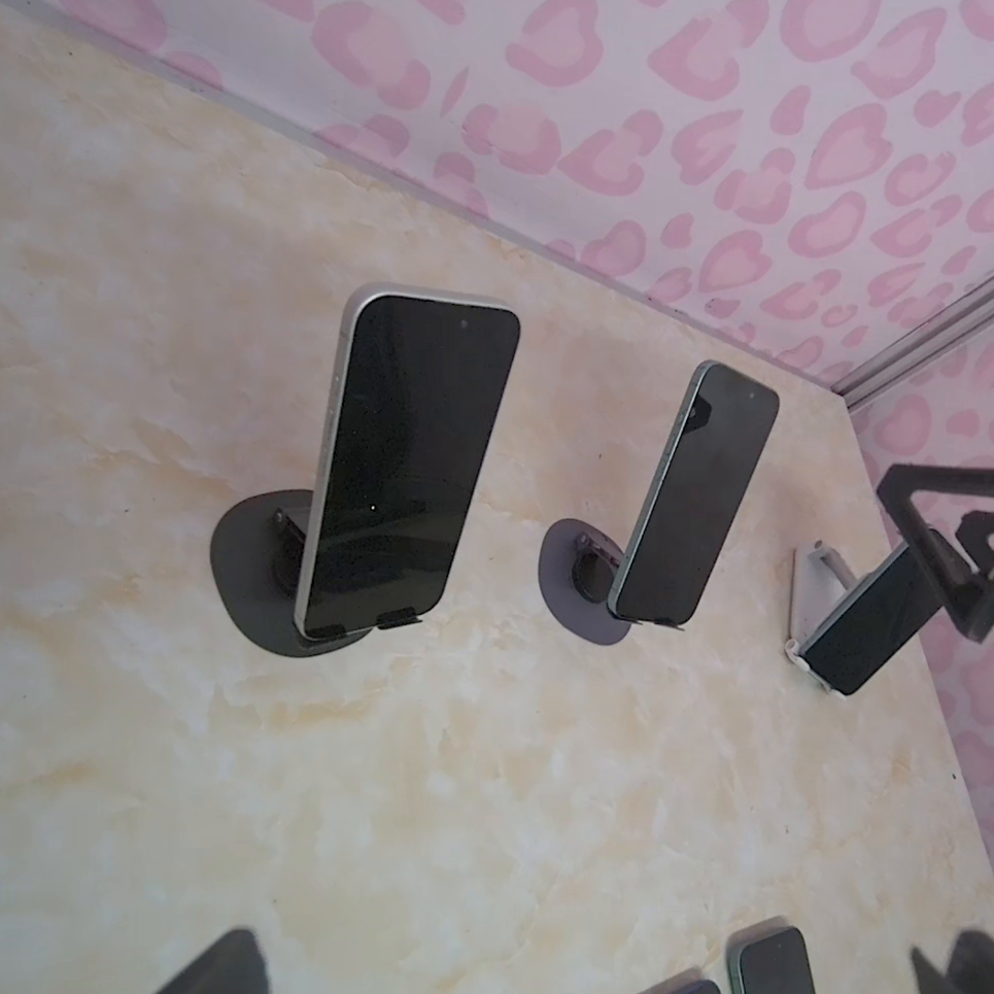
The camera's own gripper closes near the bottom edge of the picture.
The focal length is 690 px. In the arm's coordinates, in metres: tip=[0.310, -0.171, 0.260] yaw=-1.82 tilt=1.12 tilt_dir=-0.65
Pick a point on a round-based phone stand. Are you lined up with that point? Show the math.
Round-based phone stand: at (256, 539)
Spot straight below the gripper: (176, 991)
Error right in the picture ~ -0.013 m, ignoring height (the point only appears right of the landing spot because of the viewpoint)
Error up in the picture ~ 0.181 m
Picture right, in the arm's axes = (cos(yaw), sin(yaw)) = (cos(-1.82), sin(-1.82)) = (-0.247, -0.969)
Picture up, in the arm's axes = (-sin(yaw), cos(yaw)) = (0.969, -0.247)
Move = error right * picture right + error up * picture up = -0.013 * (-0.247, -0.969) + 0.181 * (0.969, -0.247) = (0.179, -0.032) m
New position = tip + move = (0.310, -0.171) + (0.179, -0.032) = (0.489, -0.203) m
Distance to move = sqrt(0.179**2 + (-0.032)**2) = 0.182 m
Lined up (within 0.02 m)? 0.182 >= 0.02, so no
